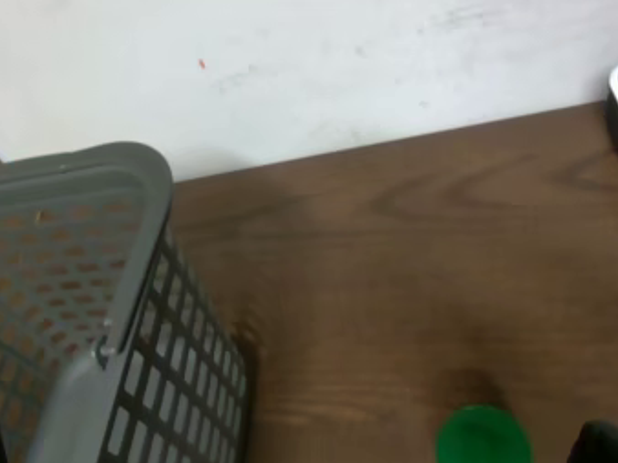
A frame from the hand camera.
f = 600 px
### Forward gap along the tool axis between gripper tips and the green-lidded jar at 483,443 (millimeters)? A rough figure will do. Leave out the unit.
241

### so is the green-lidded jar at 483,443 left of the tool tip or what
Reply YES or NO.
NO

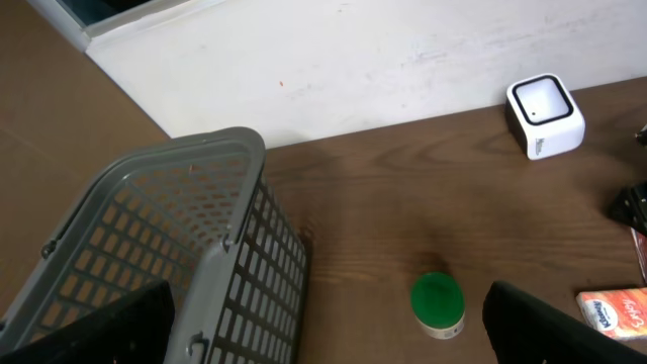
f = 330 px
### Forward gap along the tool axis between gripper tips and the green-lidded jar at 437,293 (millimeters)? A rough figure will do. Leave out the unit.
241

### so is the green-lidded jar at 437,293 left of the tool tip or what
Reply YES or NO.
NO

